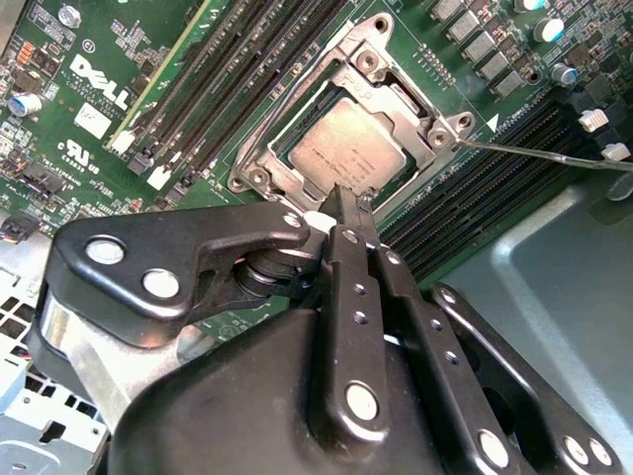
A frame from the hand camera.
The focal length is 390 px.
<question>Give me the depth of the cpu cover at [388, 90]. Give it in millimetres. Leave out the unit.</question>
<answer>161</answer>
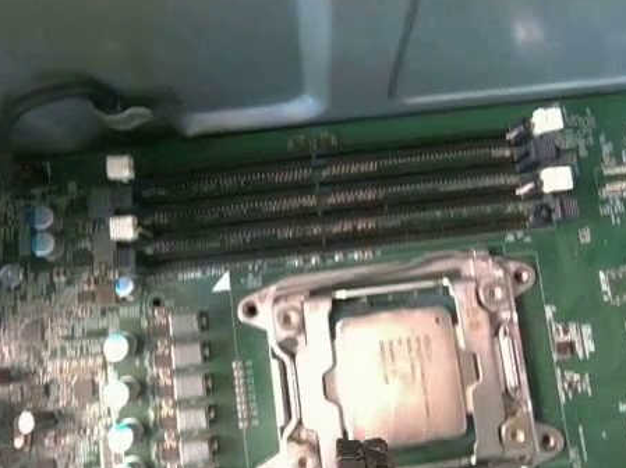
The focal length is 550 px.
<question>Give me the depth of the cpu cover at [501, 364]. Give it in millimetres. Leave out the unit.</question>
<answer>179</answer>
